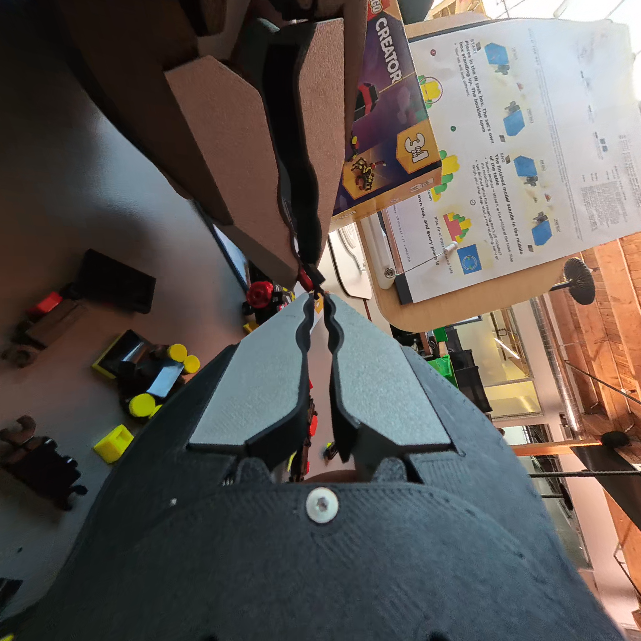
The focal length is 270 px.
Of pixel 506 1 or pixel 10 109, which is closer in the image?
pixel 10 109

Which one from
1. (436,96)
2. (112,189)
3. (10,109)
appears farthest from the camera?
(436,96)

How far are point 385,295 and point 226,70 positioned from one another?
0.262 meters

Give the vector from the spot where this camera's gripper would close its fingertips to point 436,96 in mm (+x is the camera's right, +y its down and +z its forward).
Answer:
(133, -242, 155)

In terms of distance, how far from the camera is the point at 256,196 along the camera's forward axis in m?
0.094

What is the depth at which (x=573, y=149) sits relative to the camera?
1.103 ft

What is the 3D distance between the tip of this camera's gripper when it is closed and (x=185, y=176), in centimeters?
9.0

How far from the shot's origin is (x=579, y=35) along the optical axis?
0.344m

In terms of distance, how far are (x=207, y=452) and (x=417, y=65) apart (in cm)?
42.3

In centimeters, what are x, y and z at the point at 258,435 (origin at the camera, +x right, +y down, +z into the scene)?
(-1.5, 2.8, 6.5)

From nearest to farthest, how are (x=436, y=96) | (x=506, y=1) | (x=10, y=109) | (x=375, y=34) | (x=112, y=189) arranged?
(x=10, y=109), (x=112, y=189), (x=375, y=34), (x=436, y=96), (x=506, y=1)

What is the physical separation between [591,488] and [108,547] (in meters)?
7.444

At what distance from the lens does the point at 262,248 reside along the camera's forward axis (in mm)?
108

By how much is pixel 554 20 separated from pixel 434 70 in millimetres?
180

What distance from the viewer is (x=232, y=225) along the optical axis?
0.094 m

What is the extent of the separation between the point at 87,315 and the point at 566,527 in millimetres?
7743

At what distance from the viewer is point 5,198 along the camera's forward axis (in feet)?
0.271

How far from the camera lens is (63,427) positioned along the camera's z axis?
81 millimetres

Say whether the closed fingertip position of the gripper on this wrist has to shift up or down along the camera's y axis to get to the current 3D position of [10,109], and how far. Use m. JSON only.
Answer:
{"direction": "up", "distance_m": 0.056}

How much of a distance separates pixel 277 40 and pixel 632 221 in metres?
0.521

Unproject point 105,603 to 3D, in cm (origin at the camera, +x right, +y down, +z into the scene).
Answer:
(-3.1, 4.1, 3.9)

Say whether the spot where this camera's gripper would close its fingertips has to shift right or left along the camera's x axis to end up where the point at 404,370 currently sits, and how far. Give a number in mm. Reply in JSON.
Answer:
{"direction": "right", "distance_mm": 27}

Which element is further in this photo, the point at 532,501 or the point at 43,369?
the point at 43,369

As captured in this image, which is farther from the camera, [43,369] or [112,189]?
[112,189]

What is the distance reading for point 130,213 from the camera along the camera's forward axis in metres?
0.118

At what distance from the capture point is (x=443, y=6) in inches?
165.98

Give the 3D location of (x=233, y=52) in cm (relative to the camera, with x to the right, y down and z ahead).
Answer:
(-3.2, -9.9, 9.9)
